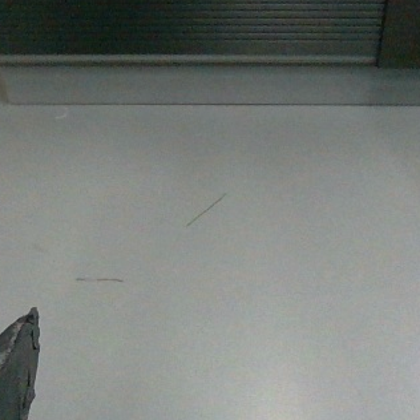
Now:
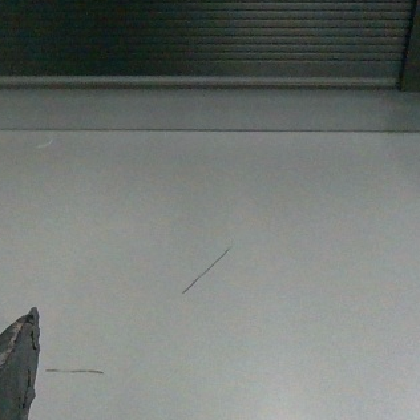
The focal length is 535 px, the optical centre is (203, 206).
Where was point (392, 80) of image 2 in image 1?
[371, 57]
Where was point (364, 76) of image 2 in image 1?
[346, 54]
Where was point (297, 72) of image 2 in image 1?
[286, 50]
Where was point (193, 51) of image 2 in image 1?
[194, 31]
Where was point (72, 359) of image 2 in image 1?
[96, 274]
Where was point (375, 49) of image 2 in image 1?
[355, 30]
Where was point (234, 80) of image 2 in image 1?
[230, 58]
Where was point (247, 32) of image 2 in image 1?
[242, 15]
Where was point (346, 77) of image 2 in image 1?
[330, 55]
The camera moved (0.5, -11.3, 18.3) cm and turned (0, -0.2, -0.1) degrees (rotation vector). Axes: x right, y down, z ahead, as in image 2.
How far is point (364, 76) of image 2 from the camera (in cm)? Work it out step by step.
In image 1: (346, 54)
Lens distortion: small
Without the rotation = (346, 54) rotated by (0, 0.2, 0.1) degrees = (348, 54)
Parallax in y = 54 − 76 = -22 px
Pixels from centre = 54 − 206 = -152 px
Depth = (focal length × move down − pixels from centre × move ahead) ÷ parallax = (535 × (-11.3) − (-152) × 18.3) ÷ (-22) = (-6045.5 − (-2781.6)) ÷ (-22) = -3263.9 ÷ (-22) = 148.4 cm
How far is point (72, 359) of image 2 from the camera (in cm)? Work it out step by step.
In image 1: (96, 274)
Lens distortion: small
Without the rotation = (96, 274) rotated by (0, 0.2, 0.1) degrees = (98, 274)
Parallax in y = 274 − 359 = -85 px
Pixels from centre = 274 − 206 = 68 px
Depth = (focal length × move down − pixels from centre × move ahead) ÷ parallax = (535 × (-11.3) − 68 × 18.3) ÷ (-85) = (-6045.5 − 1244.4) ÷ (-85) = -7289.9 ÷ (-85) = 85.8 cm
